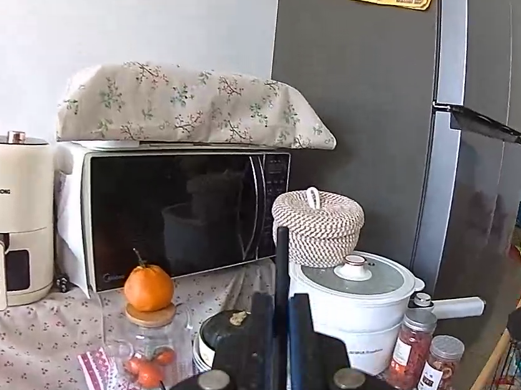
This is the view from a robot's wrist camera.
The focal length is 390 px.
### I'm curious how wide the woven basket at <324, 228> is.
Approx. 15.5 cm.

